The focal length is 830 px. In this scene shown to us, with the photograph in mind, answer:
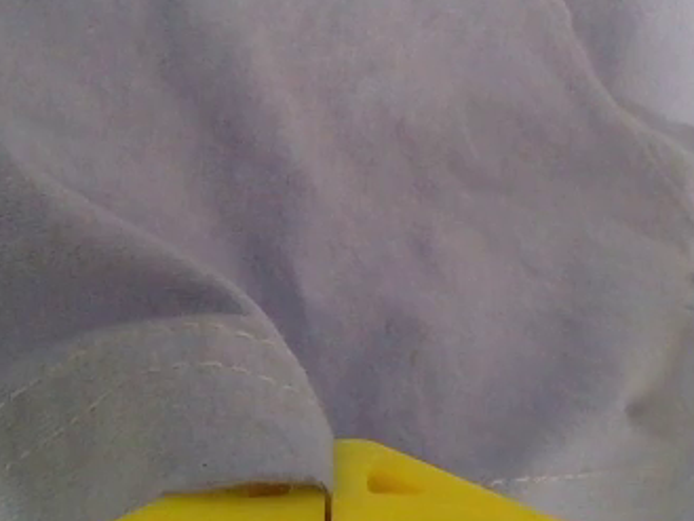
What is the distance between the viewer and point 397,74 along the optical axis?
7.22 inches

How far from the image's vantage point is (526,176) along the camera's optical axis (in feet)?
0.692

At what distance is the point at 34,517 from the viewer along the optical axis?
9.3 centimetres

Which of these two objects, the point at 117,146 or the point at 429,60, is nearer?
the point at 117,146

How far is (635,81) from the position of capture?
0.750ft

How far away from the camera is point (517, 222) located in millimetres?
214

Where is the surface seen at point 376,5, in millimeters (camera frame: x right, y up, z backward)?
(6, 55, -176)

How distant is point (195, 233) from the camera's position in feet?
0.525

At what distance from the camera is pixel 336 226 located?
0.594 feet

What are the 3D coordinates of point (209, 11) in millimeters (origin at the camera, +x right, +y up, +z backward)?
(-26, 47, -153)

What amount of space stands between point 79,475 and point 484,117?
0.453 feet

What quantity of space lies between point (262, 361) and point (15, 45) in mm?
77

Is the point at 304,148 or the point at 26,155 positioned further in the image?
the point at 304,148

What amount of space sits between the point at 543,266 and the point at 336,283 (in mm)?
65

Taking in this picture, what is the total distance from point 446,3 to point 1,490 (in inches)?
5.39

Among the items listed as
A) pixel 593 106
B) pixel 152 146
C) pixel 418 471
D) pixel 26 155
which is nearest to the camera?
pixel 418 471

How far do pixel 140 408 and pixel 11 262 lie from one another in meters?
0.037

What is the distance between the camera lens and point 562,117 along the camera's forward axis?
211 millimetres

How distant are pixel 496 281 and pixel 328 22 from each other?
0.082m

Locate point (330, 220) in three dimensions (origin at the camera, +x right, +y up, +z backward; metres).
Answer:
(-0.004, 0.009, -0.180)

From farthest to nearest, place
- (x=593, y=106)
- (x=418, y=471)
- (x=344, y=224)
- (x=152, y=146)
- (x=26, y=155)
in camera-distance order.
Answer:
1. (x=593, y=106)
2. (x=344, y=224)
3. (x=152, y=146)
4. (x=26, y=155)
5. (x=418, y=471)

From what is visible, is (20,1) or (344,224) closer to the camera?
(20,1)

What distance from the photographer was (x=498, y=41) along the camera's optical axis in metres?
0.195
